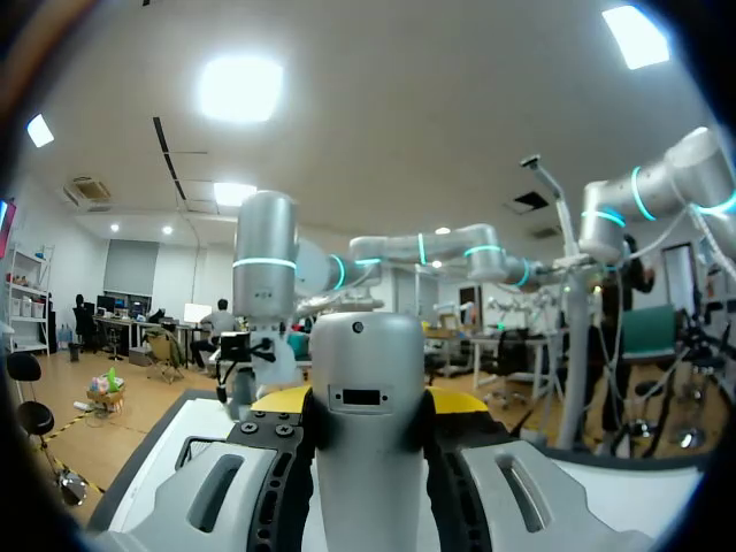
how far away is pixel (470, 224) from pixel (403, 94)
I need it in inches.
Best guess: 108.7 inches.

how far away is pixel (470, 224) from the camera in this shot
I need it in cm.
Roughly 377.2 centimetres.

